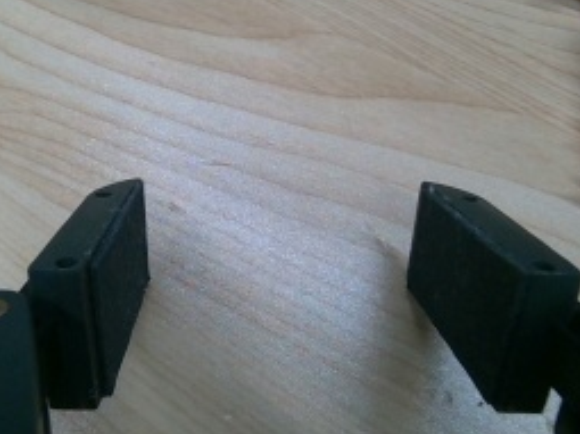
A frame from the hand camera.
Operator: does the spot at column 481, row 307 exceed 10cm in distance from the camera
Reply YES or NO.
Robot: NO.
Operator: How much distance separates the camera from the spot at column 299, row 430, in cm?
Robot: 9.4
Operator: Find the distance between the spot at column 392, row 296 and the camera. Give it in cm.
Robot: 10.9
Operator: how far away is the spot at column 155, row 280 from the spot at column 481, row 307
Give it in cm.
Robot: 6.4
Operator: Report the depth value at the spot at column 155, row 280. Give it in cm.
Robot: 10.5
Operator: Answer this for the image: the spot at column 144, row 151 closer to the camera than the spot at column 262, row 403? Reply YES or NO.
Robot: NO.
